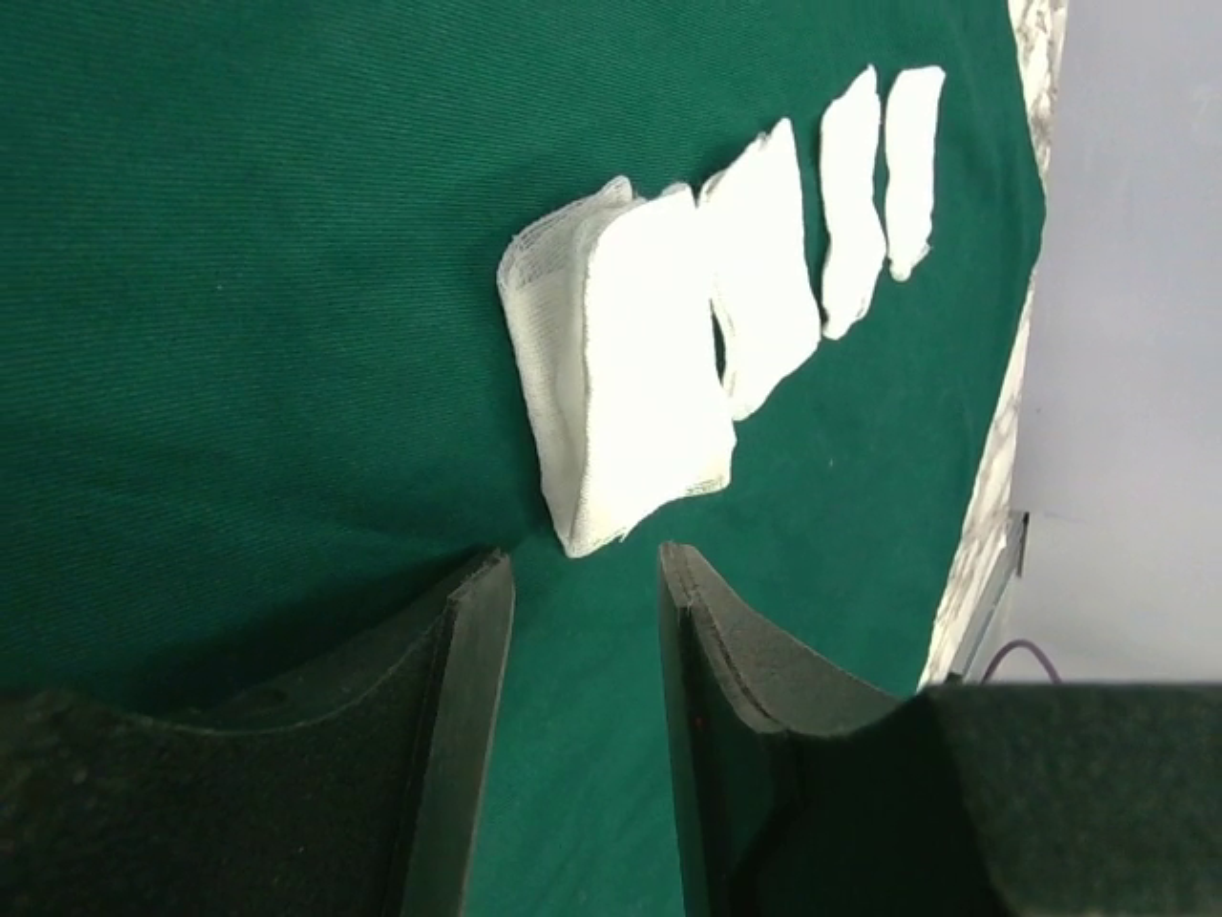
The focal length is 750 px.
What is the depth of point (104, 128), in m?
0.081
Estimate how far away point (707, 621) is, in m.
0.099
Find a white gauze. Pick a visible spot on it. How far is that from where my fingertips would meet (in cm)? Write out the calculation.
Where the fingertips would meet: at (581, 562), depth ≈ 14.9 cm
White gauze: at (913, 96), depth ≈ 27.1 cm
Ahead = object depth − fingertip depth = 27.1 − 14.9 = 12.2 cm
Right of the fingertips ≈ 11.5 cm
Down from the fingertips ≈ -15.5 cm
Total distance = √(ahead² + right² + down²) = √(12.2² + 11.5² + (-15.5)²) = 22.8 cm
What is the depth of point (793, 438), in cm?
25.1
